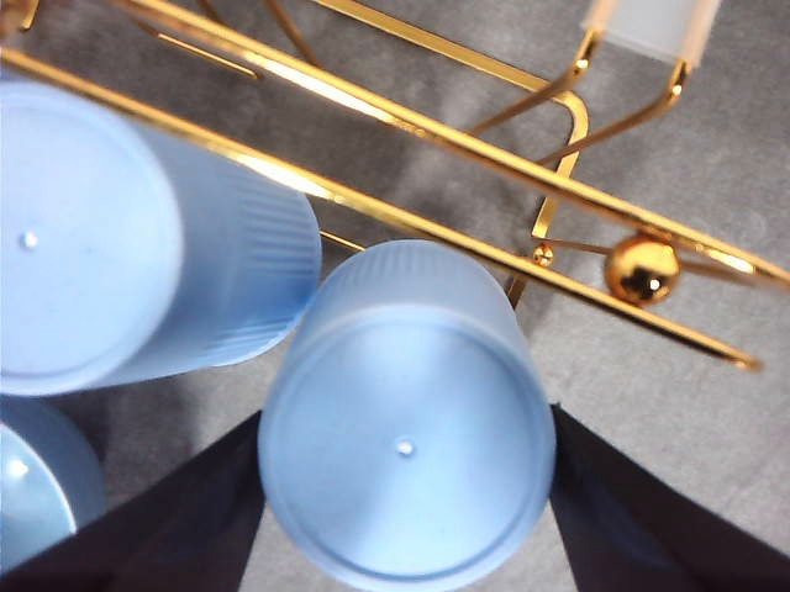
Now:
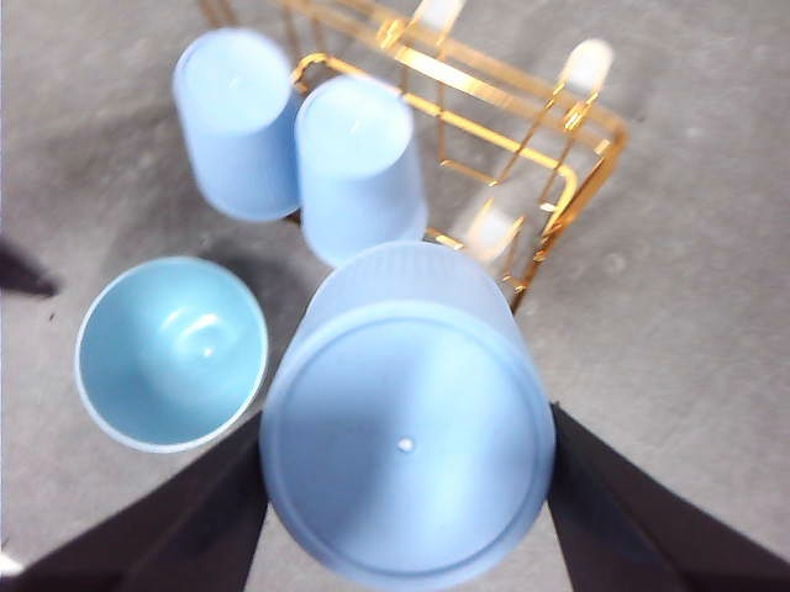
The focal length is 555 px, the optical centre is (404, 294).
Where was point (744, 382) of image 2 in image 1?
out of view
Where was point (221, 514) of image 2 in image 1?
on the gripper
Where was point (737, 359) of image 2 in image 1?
out of view
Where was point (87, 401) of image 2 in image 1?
out of view
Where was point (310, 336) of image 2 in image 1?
moved
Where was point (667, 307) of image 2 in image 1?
[736, 331]
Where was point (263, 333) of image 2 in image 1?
[65, 503]
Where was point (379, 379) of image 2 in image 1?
moved
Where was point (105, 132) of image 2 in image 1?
out of view
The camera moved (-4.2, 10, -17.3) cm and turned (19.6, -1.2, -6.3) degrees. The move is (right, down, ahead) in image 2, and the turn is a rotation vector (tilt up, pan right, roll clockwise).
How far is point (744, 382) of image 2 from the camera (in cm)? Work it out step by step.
Same point in image 1: out of view, so can't triangulate
Estimated depth ~ 37.6 cm
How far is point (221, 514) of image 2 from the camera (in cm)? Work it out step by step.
Same point in image 1: it moves with the camera, so can't triangulate
Estimated depth ~ 9.3 cm
